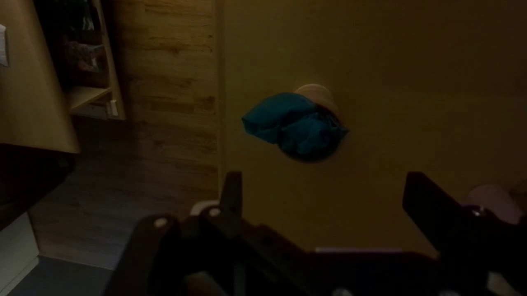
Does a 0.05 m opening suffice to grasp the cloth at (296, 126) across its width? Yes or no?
no
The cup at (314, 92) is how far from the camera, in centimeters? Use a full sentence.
The range from the camera to the cup at (314, 92) is 49.0 cm.
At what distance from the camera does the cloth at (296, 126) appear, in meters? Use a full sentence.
The cloth at (296, 126) lies at roughly 0.417 m from the camera.
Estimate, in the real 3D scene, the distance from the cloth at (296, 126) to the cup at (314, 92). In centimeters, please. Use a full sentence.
In the real scene, the cloth at (296, 126) and the cup at (314, 92) are separated by 10.2 cm, point to point.
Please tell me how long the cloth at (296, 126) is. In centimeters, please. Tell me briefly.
Tip to tip, the cloth at (296, 126) measures about 13.4 cm.
